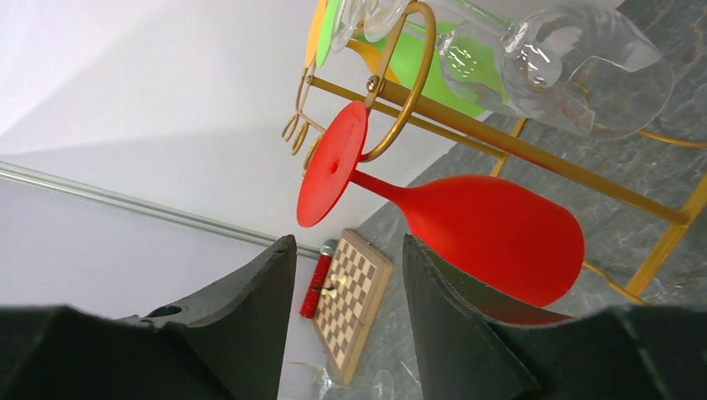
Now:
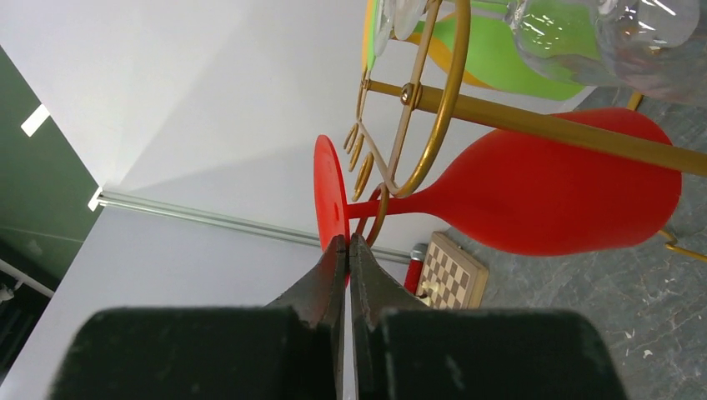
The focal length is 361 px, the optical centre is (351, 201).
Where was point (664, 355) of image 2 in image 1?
hidden
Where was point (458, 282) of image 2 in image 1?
[365, 275]
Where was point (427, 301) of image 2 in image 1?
[334, 292]
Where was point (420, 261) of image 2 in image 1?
[329, 256]
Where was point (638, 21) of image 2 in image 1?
[528, 62]
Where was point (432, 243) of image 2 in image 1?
[342, 239]
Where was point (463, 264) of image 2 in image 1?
[370, 258]
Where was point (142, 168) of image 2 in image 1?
[27, 131]
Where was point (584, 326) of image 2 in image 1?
on the gripper
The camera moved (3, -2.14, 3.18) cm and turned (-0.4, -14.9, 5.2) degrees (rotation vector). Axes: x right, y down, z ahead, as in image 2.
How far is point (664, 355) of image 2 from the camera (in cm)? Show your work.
In image 1: hidden, so can't triangulate
Depth ≈ 34.2 cm
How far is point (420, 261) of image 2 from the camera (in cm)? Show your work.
In image 1: (329, 256)
Lens distortion: small
Corrected for the turn = (329, 256) rotated by (0.4, 14.9, -5.2) degrees = (429, 252)
Disparity in x = 429 - 420 = 9 px, too small to triangulate
Depth ≈ 100.6 cm
